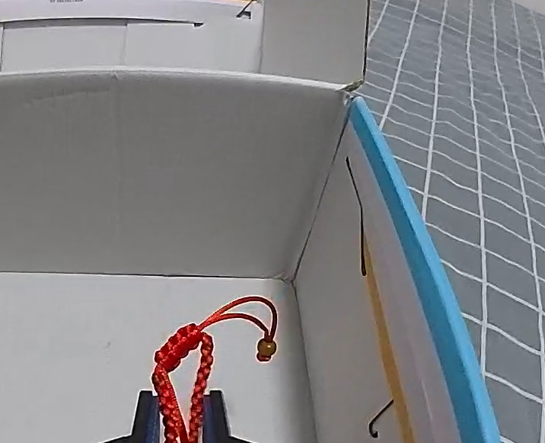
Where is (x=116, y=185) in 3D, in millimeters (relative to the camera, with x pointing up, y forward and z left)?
(17, 197, 67)

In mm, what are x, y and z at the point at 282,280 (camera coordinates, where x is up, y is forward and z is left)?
(-32, 256, -5)

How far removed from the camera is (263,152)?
0.20 m

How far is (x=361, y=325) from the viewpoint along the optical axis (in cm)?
16.2

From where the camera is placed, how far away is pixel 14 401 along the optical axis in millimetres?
177

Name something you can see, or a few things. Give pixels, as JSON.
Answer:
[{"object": "red braided bracelet", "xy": [183, 403]}]

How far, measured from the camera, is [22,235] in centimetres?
20.8

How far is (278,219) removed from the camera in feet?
0.74

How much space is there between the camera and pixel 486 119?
0.50 m

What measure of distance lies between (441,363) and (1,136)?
0.583ft

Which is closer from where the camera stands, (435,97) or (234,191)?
(234,191)

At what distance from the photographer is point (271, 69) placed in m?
0.35

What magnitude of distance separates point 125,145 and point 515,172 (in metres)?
0.39

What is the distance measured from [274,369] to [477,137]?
364 mm

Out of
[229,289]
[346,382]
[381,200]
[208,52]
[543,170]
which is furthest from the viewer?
[543,170]

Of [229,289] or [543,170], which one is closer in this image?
[229,289]

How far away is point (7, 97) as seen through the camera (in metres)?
0.16

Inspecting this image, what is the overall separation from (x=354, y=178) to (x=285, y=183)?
1.66 inches
